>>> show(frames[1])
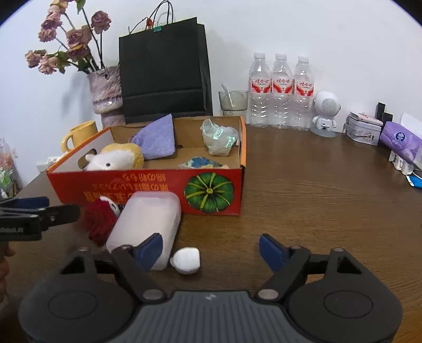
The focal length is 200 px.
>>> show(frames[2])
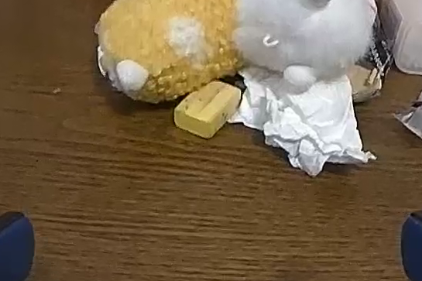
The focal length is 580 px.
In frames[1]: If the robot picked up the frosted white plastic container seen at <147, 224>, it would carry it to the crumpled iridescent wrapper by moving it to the right in the frame.
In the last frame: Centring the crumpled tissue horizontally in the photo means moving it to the left.
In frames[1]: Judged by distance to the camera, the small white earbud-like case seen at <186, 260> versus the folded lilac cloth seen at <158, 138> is closer.
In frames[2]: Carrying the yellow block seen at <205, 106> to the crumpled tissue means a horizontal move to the right in the frame.
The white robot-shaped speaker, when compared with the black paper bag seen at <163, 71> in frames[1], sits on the right.
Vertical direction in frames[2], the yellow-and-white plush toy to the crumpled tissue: down.
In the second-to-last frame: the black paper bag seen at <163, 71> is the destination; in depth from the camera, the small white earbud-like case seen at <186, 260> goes farther
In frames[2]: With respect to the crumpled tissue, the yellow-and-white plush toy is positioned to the left in the frame.
